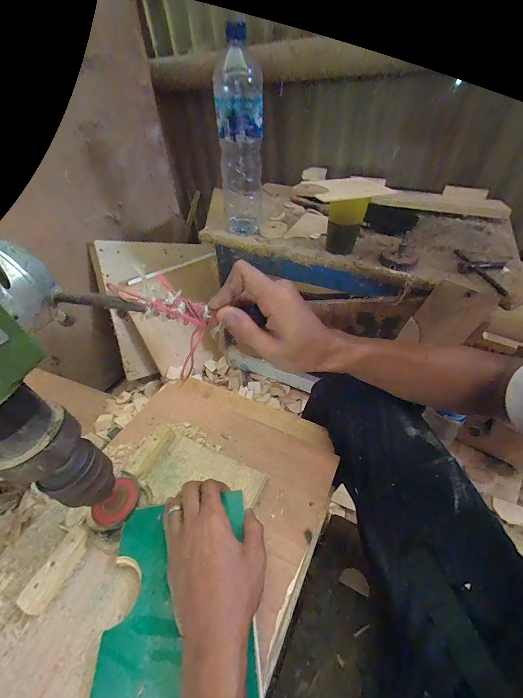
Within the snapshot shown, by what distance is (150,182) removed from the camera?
0.94 metres

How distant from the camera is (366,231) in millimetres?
636

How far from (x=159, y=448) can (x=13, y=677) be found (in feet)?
0.72

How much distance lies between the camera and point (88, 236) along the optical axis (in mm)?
804

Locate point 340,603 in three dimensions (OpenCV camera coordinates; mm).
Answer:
(130, 417, 464)

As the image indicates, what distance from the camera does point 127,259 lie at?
0.84m

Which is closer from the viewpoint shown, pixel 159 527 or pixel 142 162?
pixel 159 527

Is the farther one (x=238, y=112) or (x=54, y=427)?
(x=238, y=112)

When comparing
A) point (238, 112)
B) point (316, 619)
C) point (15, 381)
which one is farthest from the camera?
point (238, 112)

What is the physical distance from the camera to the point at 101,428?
72.5 cm

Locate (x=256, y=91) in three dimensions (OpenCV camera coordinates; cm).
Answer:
(-0.9, -45.4, 50.0)

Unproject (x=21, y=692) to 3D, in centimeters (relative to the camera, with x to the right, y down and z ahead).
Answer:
(-20.7, 29.6, 24.4)

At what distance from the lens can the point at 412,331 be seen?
1.769 feet

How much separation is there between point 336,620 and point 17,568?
454 millimetres

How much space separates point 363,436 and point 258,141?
567mm

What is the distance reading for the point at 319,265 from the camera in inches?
22.59

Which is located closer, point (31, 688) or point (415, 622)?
point (31, 688)

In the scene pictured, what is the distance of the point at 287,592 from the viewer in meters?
0.28

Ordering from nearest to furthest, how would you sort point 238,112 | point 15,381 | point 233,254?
point 15,381 → point 238,112 → point 233,254

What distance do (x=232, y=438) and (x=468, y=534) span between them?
0.29 m

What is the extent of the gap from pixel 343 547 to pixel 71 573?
43.5cm

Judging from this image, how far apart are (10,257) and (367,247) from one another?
58.1 centimetres

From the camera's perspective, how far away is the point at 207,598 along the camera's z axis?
0.732 feet
